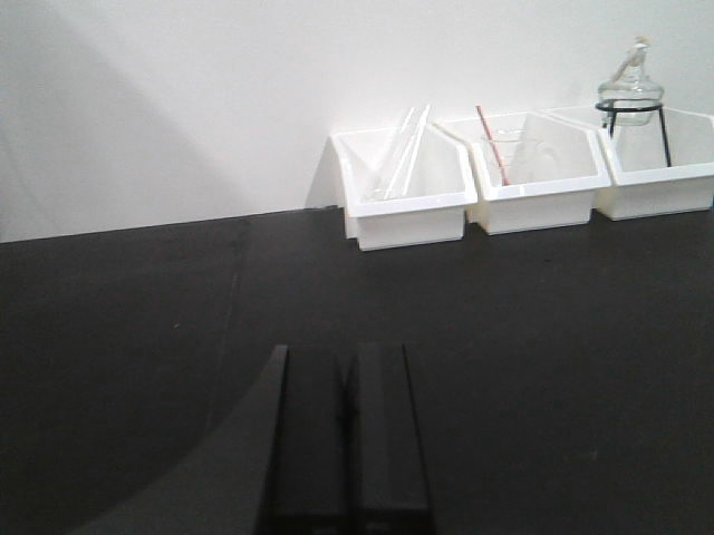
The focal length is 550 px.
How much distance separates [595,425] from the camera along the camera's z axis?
36.0 centimetres

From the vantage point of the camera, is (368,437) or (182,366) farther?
(182,366)

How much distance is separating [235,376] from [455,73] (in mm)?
570

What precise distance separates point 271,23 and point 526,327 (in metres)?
0.534

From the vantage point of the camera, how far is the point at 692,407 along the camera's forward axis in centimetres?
36.7

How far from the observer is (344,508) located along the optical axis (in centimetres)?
7.6

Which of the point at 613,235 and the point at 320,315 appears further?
the point at 613,235

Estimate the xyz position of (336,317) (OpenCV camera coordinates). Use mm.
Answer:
(-9, 71, 522)

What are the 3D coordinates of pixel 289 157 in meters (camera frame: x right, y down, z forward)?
(-0.085, -0.127, 0.829)

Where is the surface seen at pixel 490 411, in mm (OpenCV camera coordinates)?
(99, 116, 379)

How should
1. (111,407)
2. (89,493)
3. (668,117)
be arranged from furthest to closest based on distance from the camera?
1. (668,117)
2. (111,407)
3. (89,493)

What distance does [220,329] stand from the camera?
519 mm

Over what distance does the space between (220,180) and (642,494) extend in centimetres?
67.2

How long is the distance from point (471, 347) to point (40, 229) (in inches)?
26.52

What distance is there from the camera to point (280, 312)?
539mm

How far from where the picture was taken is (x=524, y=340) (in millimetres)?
459

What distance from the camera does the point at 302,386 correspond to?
0.102 metres

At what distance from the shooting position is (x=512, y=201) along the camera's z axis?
65.3cm

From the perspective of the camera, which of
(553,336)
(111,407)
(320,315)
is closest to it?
(111,407)

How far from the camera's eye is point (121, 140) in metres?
0.792

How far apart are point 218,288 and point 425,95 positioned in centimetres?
42.9

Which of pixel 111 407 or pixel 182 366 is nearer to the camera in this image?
pixel 111 407

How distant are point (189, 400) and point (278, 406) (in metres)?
0.354
